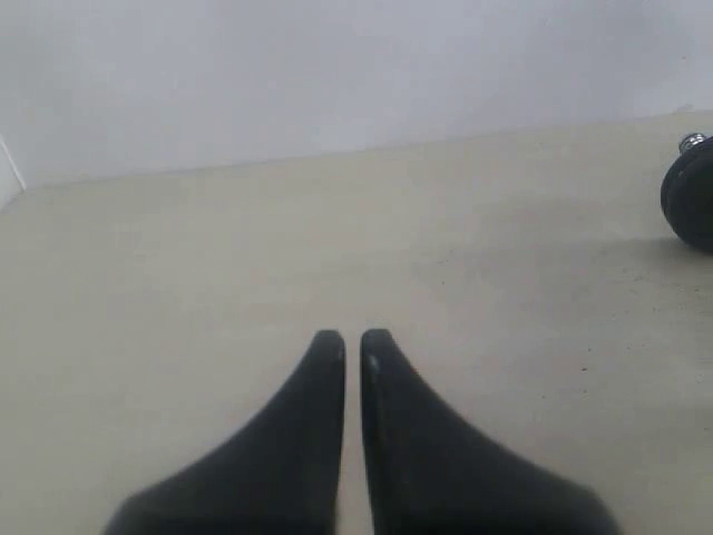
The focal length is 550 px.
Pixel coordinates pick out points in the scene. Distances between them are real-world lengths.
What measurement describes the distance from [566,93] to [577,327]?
1.000 ft

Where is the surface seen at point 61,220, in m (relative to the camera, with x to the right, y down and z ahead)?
(-0.275, -0.021, 0.520)

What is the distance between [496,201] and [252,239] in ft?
0.646

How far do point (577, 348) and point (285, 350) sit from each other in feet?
0.531

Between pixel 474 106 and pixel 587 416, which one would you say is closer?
pixel 587 416

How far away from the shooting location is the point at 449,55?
50.8 centimetres

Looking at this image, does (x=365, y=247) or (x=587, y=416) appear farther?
(x=365, y=247)

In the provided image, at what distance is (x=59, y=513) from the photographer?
0.252m

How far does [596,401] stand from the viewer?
26.4 centimetres

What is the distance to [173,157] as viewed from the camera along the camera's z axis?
0.556m

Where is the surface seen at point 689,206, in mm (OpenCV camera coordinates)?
(203, -22, 336)

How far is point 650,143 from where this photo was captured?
48.2cm

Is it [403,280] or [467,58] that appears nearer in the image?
[403,280]

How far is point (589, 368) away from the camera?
281mm

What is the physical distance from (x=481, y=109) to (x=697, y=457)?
37.8cm

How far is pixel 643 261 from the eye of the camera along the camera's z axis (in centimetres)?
34.7

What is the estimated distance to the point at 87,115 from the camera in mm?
525

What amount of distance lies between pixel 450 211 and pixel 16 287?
0.343 m

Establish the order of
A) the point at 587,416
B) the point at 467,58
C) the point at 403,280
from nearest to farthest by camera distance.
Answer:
the point at 587,416 → the point at 403,280 → the point at 467,58

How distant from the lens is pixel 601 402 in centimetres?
26.3

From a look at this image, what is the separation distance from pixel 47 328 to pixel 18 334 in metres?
0.019

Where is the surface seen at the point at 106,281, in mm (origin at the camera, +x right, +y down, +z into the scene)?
(-187, 29, 417)

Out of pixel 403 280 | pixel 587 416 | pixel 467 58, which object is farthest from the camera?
pixel 467 58
